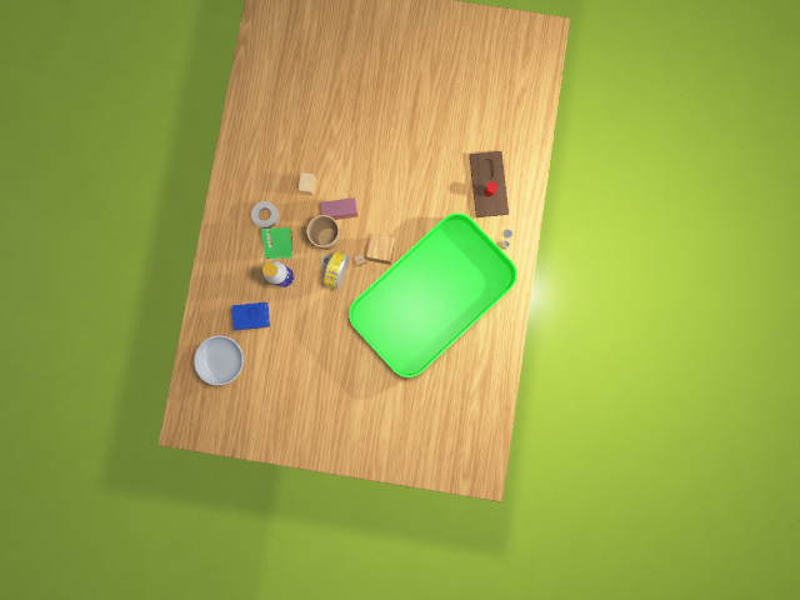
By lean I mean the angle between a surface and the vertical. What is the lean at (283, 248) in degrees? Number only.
62
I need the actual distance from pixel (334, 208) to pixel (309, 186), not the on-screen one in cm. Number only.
8.2
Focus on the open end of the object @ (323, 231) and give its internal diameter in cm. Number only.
6.7
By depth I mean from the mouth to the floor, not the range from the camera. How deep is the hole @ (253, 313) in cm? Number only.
0.8
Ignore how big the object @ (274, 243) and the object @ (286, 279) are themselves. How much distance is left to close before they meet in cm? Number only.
2.4
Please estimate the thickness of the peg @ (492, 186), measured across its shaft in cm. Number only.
2.6
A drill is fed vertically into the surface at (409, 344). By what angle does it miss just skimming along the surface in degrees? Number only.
90
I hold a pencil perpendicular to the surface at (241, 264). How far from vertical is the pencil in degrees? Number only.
0
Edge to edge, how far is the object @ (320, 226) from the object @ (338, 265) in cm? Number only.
1.0
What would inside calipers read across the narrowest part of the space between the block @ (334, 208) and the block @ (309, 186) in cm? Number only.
3.6
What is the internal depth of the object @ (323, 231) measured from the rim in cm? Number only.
8.1
